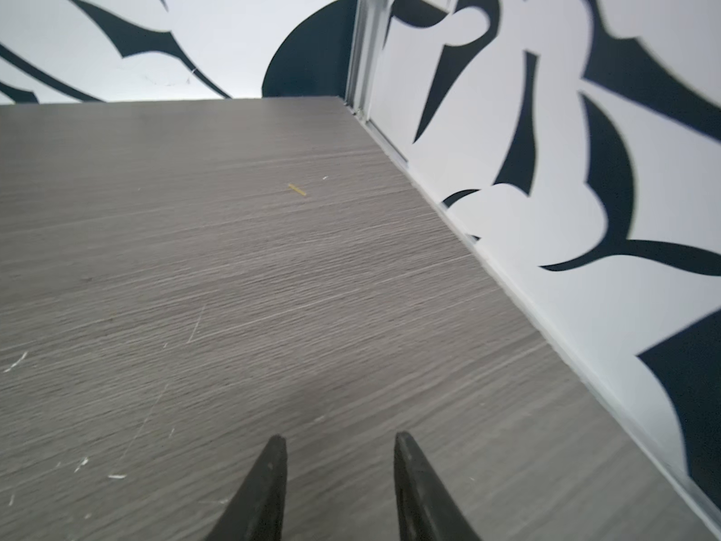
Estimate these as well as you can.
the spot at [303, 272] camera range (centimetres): 23.8
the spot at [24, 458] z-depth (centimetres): 13.4
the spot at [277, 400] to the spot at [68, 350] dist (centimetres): 12.6
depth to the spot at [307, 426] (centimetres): 16.8
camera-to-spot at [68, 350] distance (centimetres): 16.7
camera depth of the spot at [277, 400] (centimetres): 17.4
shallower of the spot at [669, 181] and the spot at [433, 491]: spot at [433, 491]
